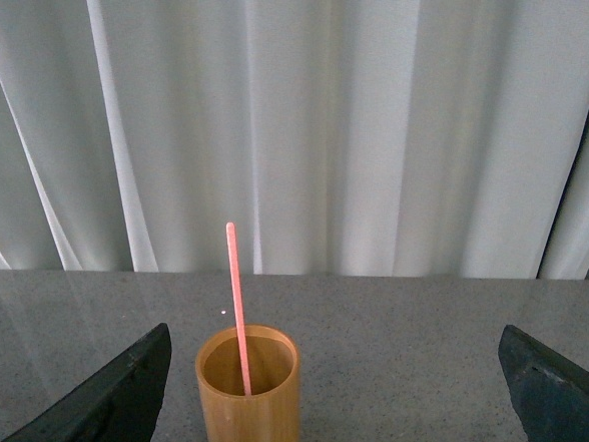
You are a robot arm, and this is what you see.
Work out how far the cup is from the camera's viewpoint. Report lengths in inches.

11.6

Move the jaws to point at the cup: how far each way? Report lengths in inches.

left by 1.6 / down by 7.7

